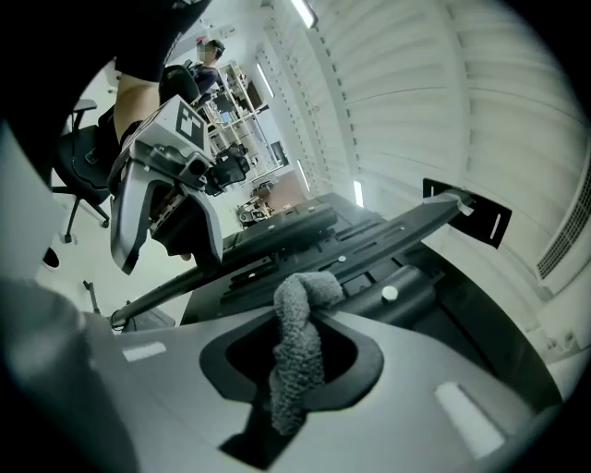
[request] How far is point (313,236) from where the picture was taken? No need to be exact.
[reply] 289 mm
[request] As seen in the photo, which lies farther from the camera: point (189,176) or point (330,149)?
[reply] point (330,149)
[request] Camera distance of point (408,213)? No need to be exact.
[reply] 229 mm
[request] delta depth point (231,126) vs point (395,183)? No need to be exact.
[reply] 1945 mm
